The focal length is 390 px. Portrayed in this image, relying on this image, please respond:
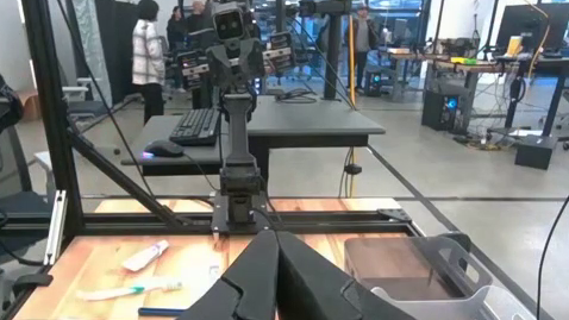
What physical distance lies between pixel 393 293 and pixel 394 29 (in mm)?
5284

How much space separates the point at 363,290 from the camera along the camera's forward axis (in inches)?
2.80

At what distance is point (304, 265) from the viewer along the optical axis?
0.081m

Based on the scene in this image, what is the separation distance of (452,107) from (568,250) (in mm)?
2657

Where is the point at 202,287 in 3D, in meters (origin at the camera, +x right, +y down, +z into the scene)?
(-0.142, 0.221, 0.647)

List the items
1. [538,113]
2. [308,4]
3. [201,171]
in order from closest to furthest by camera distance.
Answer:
[201,171], [308,4], [538,113]

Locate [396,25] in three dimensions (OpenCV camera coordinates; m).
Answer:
(1.475, -1.785, 5.388)

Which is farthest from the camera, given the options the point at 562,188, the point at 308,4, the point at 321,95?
the point at 562,188

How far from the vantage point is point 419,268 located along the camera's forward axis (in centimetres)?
72.1

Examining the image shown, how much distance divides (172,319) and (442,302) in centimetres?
39.7

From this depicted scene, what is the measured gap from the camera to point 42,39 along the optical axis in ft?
2.131

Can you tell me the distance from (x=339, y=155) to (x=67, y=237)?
3480 mm

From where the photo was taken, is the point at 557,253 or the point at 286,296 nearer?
the point at 286,296

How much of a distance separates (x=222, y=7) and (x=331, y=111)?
837 mm

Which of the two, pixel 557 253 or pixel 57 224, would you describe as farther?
pixel 557 253

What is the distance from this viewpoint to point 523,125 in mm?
4624

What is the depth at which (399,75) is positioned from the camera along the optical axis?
18.563 ft

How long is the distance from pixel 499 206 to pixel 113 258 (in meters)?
3.058

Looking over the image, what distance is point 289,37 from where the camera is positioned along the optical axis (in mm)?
613

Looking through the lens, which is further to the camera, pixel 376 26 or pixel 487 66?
pixel 376 26

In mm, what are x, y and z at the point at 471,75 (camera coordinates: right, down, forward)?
(2138, -966, 4710)

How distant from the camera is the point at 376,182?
3419 millimetres

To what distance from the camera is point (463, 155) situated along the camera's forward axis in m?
4.216
